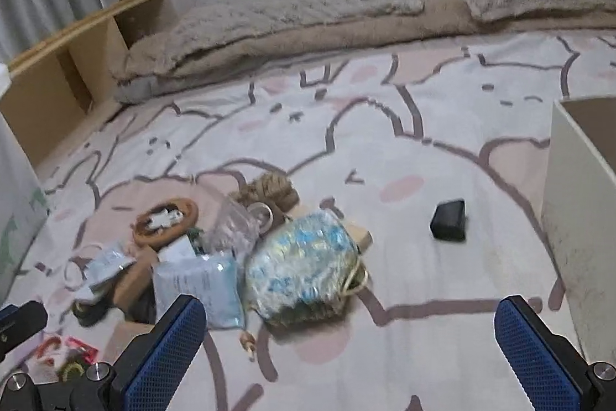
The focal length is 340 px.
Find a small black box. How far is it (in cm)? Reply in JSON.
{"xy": [449, 221], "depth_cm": 26.7}
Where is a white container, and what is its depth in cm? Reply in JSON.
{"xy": [604, 240], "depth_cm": 14.7}
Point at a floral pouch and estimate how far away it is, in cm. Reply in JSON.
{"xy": [303, 265], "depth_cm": 26.8}
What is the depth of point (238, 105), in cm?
60.0
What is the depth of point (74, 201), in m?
0.478
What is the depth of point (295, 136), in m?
0.474
